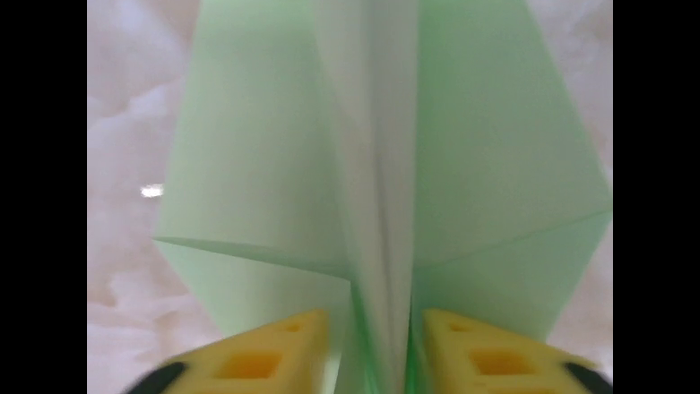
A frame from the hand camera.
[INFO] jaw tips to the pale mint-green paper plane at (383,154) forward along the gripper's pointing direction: 1.9 cm.
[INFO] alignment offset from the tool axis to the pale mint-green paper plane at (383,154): Right: 0.2 cm, then up: 4.1 cm.
